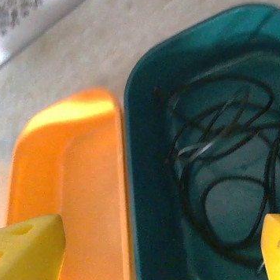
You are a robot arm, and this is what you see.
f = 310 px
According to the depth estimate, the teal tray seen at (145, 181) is 27.2 centimetres from the camera.
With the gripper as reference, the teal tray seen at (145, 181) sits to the left.
